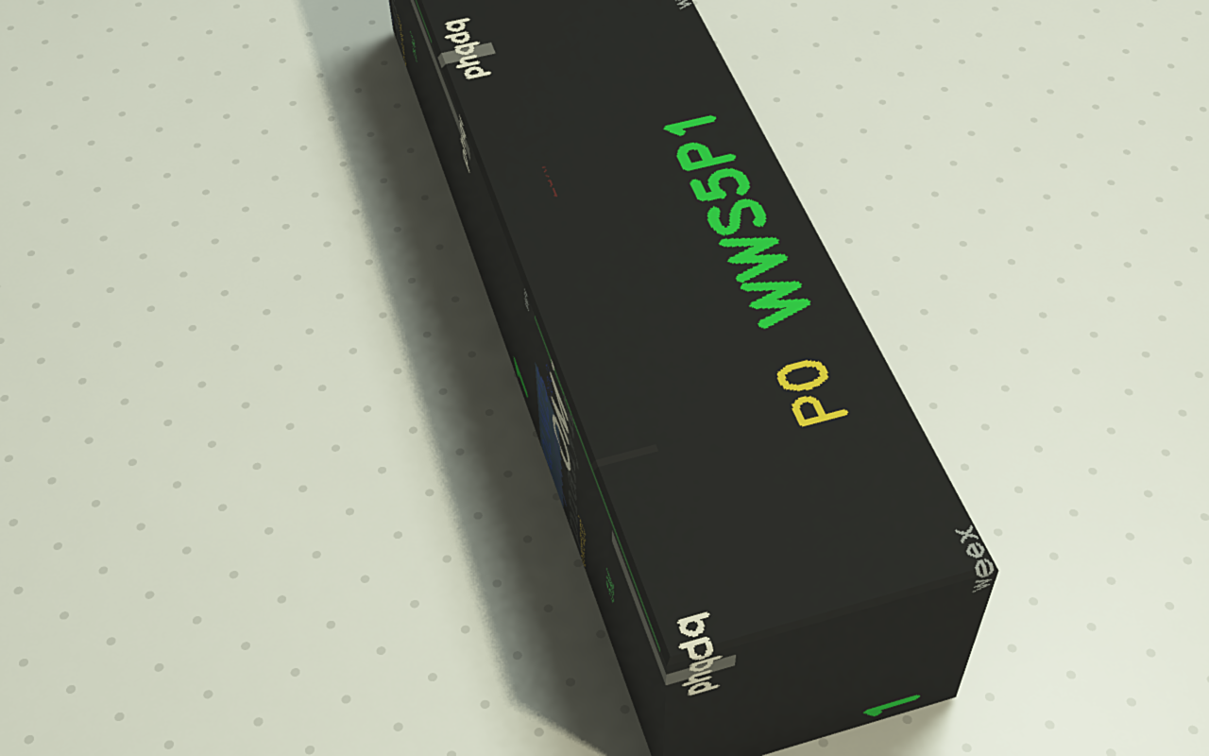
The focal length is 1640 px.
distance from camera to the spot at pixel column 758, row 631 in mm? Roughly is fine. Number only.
226
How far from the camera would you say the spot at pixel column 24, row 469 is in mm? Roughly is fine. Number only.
294
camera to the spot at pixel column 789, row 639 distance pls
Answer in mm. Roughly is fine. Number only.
229
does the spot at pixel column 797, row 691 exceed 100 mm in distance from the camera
Yes.
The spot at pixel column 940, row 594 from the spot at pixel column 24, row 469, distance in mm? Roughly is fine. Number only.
164
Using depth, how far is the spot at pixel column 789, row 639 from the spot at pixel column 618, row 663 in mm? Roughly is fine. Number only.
47
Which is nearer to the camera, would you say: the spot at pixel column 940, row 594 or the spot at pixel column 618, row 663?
spot at pixel column 940, row 594
